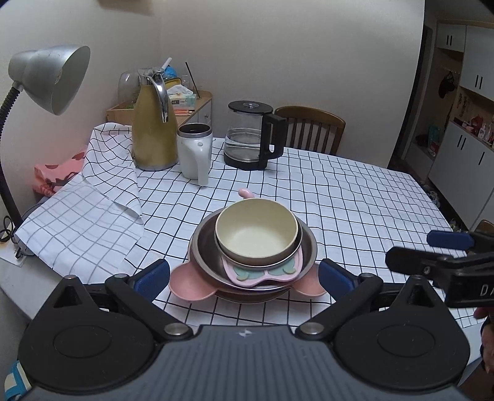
**Question:** Compare the depth of the steel bowl at column 203, row 244 and the pink butterfly plate at column 262, row 273. Which is farther?
**Answer:** the steel bowl

